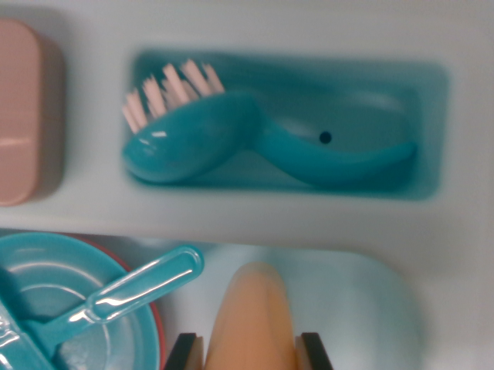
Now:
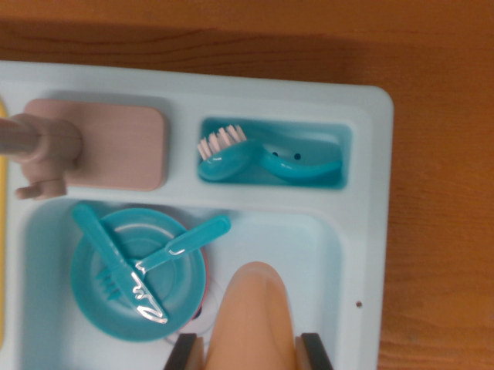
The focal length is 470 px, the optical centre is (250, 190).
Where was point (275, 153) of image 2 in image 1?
[283, 129]
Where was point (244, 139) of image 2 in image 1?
[219, 91]
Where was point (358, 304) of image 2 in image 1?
out of view
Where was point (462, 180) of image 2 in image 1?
out of view
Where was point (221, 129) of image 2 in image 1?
[169, 70]
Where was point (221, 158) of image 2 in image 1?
[167, 132]
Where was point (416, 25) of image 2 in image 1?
out of view
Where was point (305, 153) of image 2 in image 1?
[340, 132]
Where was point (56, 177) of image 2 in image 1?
out of view
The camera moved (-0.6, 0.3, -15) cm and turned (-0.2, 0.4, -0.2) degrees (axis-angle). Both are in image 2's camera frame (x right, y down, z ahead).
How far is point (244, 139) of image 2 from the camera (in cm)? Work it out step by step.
In image 1: (219, 91)
Lens distortion: small
Corrected for the turn = (219, 91) rotated by (0.2, -0.4, 0.2) degrees = (216, 89)
Shift in y = 89 - 139 = -50 px
Pixels from centre = 89 - 190 = -101 px
Depth = (focal length · move down - pixels from centre · move ahead) / shift = (470 · 0.3 - (-101) · (-15)) / (-50) = (141 - 1515) / (-50) = -1374 / (-50) = 27.5 cm
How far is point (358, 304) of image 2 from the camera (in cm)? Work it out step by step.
In image 1: out of view, so can't triangulate
Estimated depth ≈ 29.4 cm
